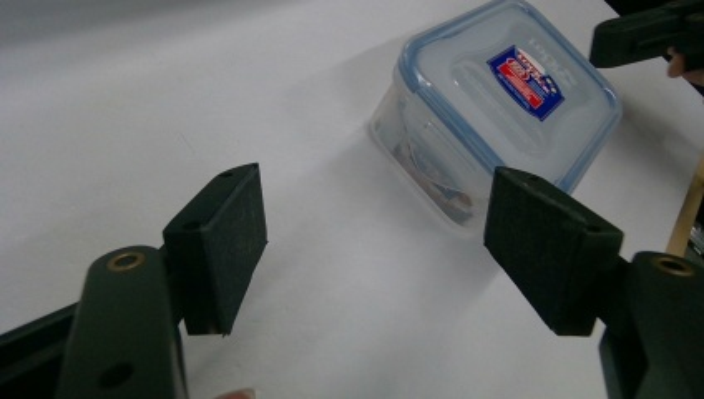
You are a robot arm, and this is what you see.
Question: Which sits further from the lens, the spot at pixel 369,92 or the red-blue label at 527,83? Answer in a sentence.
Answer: The farther one is the spot at pixel 369,92.

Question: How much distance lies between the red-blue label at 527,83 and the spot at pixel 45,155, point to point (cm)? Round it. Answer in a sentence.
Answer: The distance is about 20 cm.

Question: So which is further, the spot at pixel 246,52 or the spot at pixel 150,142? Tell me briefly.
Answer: Probably the spot at pixel 246,52.

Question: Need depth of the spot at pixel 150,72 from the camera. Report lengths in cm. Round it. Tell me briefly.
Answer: About 16 cm.

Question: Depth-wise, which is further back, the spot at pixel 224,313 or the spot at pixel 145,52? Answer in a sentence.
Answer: The spot at pixel 145,52 is further away.

